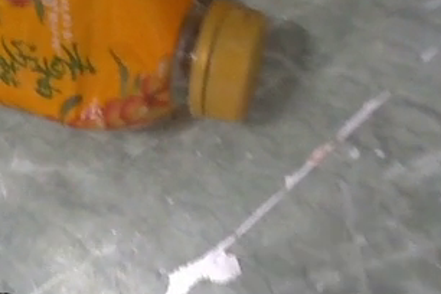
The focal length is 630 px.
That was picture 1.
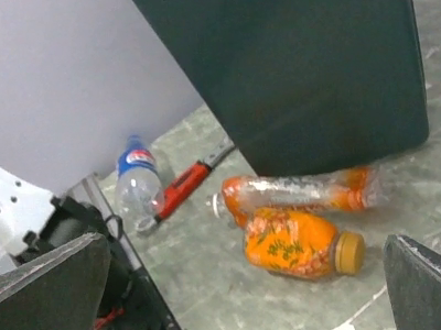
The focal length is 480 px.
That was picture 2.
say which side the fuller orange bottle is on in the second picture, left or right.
right
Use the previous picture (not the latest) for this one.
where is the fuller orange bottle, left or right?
left
